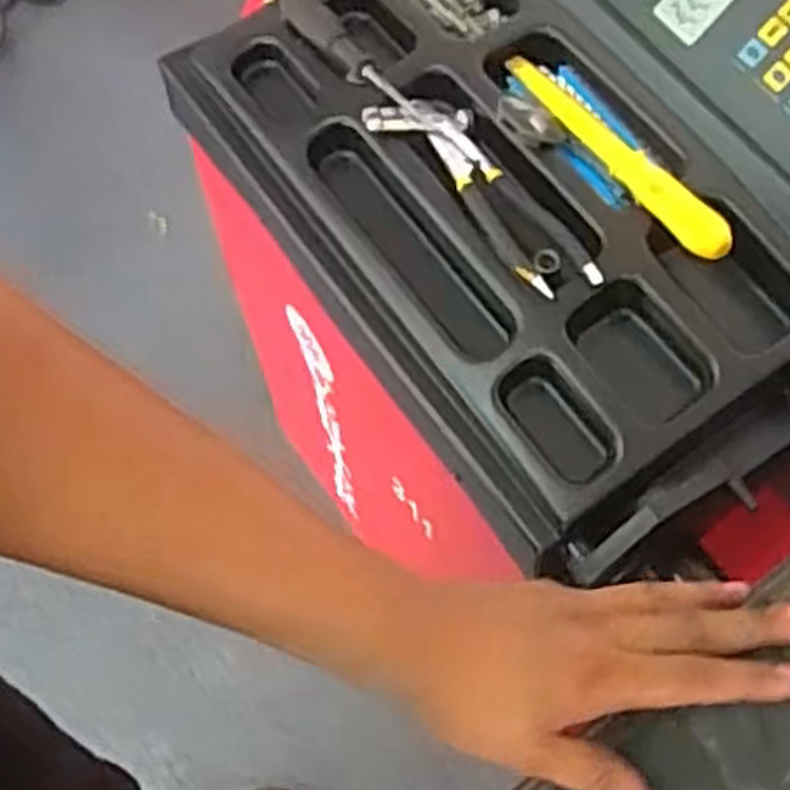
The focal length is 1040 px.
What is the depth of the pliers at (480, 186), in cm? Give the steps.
Opposite edges: (398, 97), (588, 287)
Real size across the line of sight ≈ 20.6 cm
Apparent size = √((588 - 398)² + (287 - 97)²) = 269 px
Depth = focal length × real size / apparent size = 1040 × 20.6 / 269 = 79.6 cm
